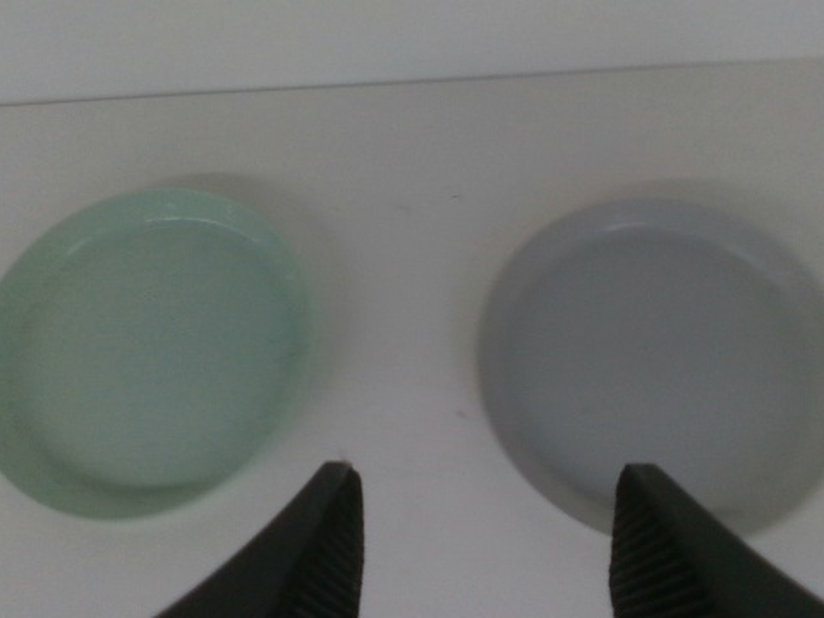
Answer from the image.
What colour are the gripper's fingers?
Black
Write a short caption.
A pale green dish and a grey dish sit side by side on a white surface, with gripper fingers below.
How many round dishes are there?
There are two round dishes.
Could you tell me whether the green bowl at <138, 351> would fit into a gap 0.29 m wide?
Yes
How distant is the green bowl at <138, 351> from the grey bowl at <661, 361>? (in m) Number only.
0.287
